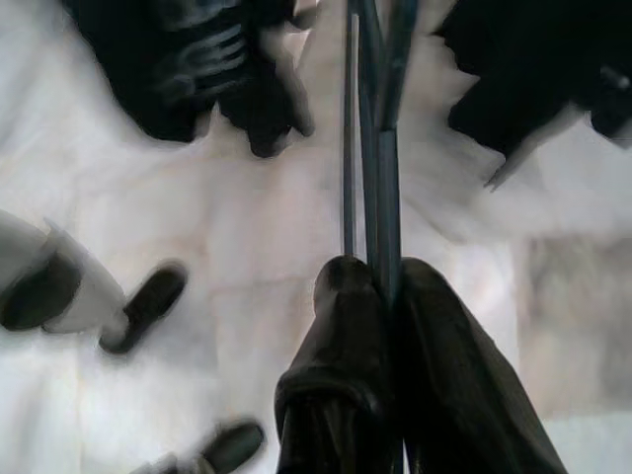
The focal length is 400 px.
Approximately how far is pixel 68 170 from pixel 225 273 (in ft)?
1.299

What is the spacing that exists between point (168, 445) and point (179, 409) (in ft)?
0.182

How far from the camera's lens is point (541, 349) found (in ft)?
2.337

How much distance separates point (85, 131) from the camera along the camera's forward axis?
82.6 cm

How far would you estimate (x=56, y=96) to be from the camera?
0.845 m

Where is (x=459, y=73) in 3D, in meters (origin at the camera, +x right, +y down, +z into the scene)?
(0.316, -0.359, 0.886)

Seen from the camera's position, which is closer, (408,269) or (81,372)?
(408,269)

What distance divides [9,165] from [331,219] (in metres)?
0.658

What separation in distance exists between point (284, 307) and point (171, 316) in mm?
199

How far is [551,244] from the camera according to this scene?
779 millimetres

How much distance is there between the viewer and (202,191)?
0.787 m

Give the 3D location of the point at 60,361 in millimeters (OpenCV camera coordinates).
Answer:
(-432, 213, 675)

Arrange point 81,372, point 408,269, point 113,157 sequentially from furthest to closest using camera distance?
1. point 113,157
2. point 81,372
3. point 408,269

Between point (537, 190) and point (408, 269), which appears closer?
point (408, 269)

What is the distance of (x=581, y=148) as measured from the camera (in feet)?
2.780

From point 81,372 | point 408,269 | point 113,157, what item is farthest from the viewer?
point 113,157

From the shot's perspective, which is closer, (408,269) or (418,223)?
(408,269)

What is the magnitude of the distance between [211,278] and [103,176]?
0.317 m

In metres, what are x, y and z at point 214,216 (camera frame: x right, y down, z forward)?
(-0.195, -0.036, 0.767)

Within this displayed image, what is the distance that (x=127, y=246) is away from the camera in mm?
744

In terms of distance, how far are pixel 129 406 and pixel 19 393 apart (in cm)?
18.4

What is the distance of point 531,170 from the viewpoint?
829mm

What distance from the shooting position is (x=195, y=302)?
0.709m
